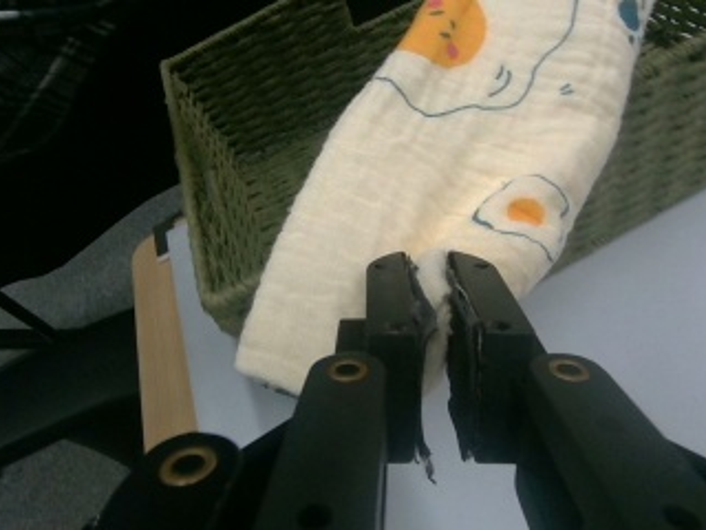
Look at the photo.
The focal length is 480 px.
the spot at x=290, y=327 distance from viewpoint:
14 cm
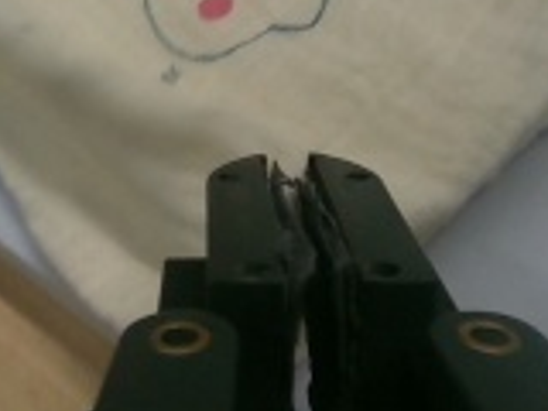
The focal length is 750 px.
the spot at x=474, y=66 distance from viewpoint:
14 cm
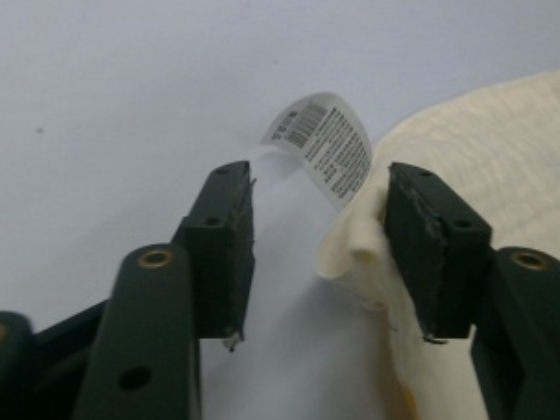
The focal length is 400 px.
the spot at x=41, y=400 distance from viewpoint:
6 cm
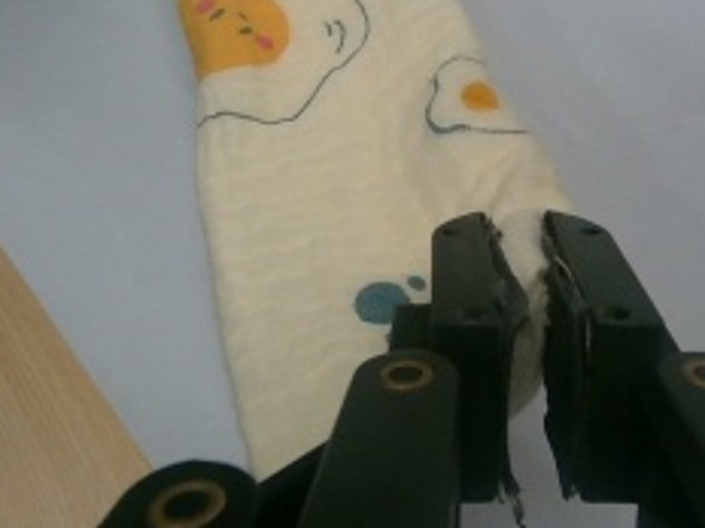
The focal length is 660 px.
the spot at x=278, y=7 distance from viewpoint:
18 cm
